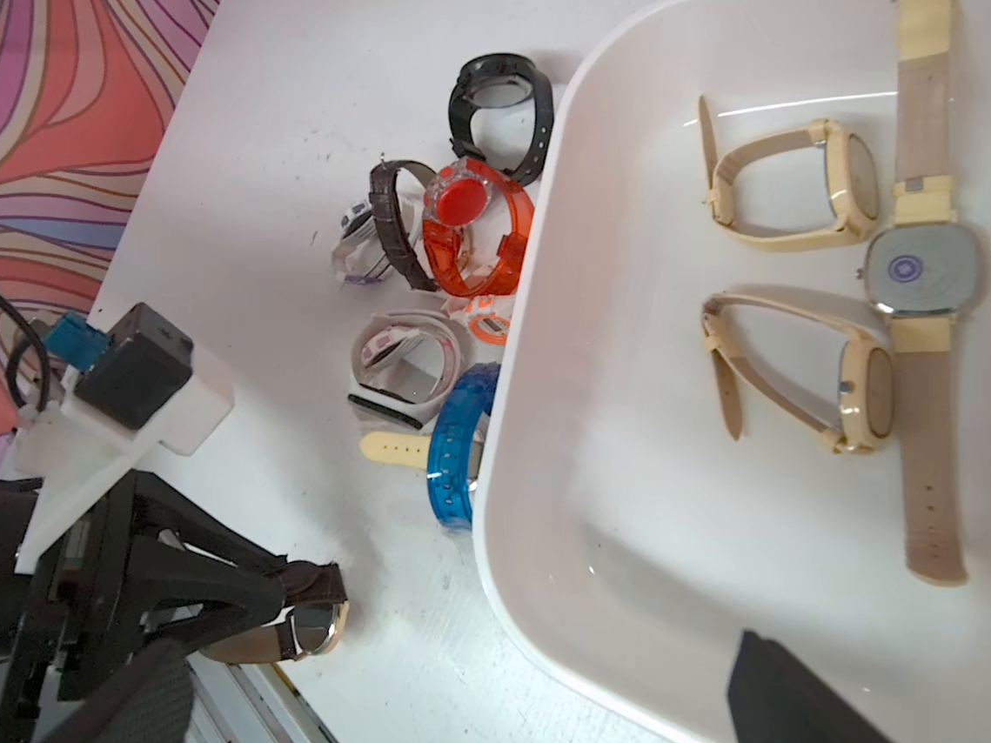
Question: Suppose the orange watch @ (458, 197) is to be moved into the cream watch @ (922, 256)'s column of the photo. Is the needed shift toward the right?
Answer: Yes

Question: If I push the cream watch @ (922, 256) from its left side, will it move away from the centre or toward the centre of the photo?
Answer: Away from the centre

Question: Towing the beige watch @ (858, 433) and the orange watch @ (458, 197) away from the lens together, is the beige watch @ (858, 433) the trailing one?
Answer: Yes

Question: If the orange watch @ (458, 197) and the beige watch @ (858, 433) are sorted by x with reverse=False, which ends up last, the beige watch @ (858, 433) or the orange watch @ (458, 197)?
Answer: The beige watch

